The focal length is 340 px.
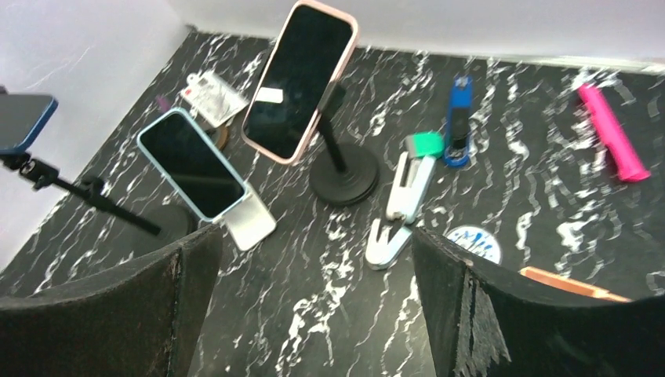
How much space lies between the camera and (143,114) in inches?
29.24

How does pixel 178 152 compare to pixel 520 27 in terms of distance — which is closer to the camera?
pixel 178 152

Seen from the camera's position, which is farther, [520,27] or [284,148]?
[520,27]

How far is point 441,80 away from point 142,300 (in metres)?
0.597

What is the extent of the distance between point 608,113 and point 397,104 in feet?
0.988

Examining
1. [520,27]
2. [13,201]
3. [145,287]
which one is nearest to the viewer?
[145,287]

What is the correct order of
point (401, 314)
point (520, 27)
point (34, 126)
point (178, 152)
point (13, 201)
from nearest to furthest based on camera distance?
point (34, 126), point (401, 314), point (178, 152), point (520, 27), point (13, 201)

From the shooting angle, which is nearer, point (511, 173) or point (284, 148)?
point (284, 148)

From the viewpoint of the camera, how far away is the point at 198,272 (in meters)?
0.121

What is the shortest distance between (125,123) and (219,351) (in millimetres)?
554

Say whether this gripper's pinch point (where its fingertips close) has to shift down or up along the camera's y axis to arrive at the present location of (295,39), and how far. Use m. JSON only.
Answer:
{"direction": "up", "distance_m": 0.166}

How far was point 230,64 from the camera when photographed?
2.462 ft

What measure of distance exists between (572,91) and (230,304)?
60.5cm

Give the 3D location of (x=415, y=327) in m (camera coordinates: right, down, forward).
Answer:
(0.101, 0.166, 0.415)

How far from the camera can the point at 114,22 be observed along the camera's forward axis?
739 millimetres

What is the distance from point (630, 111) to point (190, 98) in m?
0.773

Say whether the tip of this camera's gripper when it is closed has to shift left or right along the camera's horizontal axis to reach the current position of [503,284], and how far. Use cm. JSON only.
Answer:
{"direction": "right", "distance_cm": 4.8}

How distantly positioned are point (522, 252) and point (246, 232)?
0.387m

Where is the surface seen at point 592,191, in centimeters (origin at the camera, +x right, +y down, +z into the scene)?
(33.9, -0.1, 44.0)

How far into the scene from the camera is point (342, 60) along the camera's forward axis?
0.314 m

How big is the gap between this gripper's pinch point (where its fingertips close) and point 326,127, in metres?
0.292

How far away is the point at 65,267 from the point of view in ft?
1.941

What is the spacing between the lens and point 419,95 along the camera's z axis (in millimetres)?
584

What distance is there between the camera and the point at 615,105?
0.489m

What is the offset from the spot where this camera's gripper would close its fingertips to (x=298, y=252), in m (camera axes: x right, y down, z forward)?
(-0.043, 0.071, 0.350)

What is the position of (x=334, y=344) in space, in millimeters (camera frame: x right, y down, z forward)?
(2, 192, 428)

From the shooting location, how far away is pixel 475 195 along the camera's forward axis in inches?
18.72
